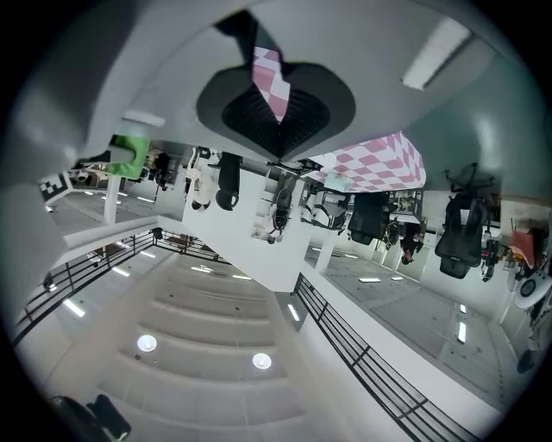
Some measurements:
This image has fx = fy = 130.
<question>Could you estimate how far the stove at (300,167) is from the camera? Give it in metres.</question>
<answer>0.58m.</answer>
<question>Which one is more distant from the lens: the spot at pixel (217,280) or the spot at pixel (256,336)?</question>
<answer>The spot at pixel (217,280).</answer>
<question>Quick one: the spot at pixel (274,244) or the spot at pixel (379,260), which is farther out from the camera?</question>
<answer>The spot at pixel (379,260).</answer>
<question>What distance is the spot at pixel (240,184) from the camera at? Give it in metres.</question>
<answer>3.38m.</answer>
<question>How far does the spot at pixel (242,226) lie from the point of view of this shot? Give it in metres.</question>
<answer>3.55m.</answer>
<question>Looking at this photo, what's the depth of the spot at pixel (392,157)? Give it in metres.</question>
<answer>0.36m.</answer>
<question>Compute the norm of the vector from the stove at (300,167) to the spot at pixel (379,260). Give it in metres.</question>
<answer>6.55m.</answer>
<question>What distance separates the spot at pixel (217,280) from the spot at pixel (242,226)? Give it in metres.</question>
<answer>5.31m.</answer>
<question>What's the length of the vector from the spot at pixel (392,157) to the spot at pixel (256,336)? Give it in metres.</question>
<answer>6.64m.</answer>
